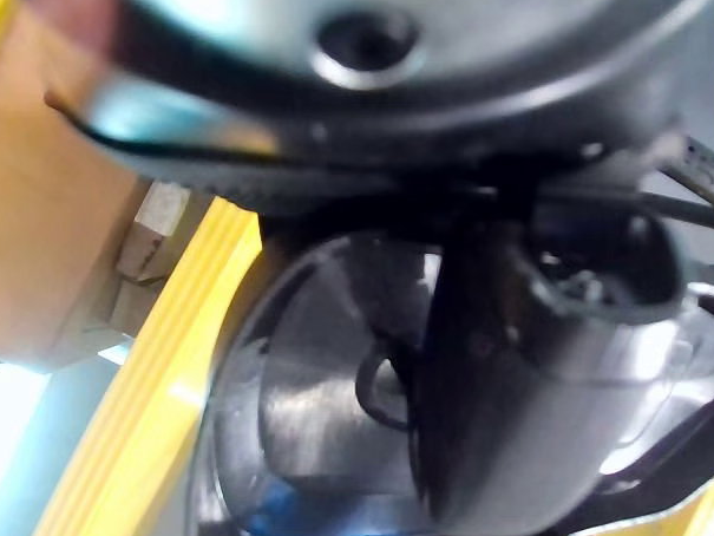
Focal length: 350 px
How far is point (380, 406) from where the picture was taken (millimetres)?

89 mm

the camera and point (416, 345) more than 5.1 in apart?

nope

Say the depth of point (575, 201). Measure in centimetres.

5.1 cm

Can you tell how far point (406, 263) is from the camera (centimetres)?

7.5 cm

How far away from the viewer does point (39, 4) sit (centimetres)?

4.4 cm

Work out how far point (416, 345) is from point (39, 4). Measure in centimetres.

8.2 cm

